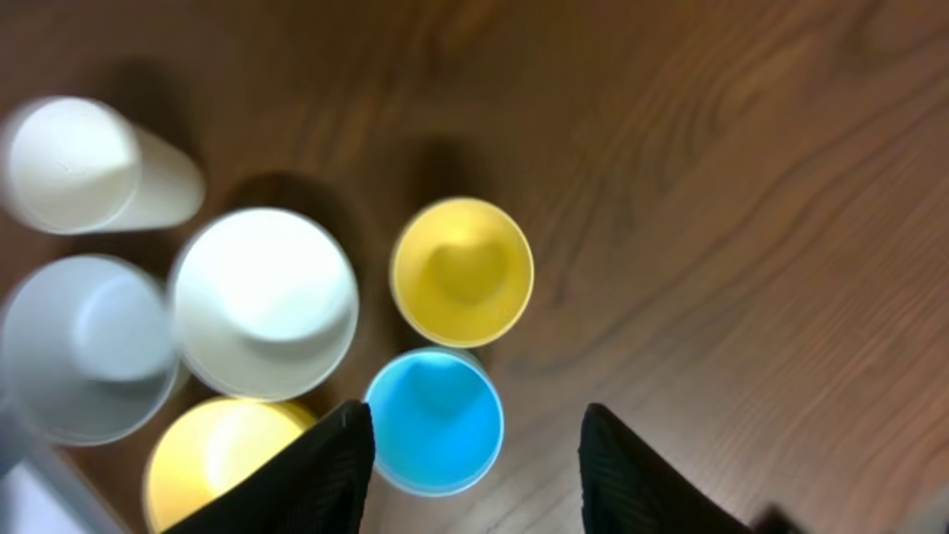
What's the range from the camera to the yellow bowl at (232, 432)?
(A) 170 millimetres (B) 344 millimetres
B
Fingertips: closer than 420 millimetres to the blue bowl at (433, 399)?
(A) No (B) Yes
B
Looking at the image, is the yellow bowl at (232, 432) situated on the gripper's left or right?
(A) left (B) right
A
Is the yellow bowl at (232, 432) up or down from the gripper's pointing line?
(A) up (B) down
B
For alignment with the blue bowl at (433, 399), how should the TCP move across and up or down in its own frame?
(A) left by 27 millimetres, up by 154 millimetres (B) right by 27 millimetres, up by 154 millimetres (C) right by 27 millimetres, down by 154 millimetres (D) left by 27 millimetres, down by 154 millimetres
D
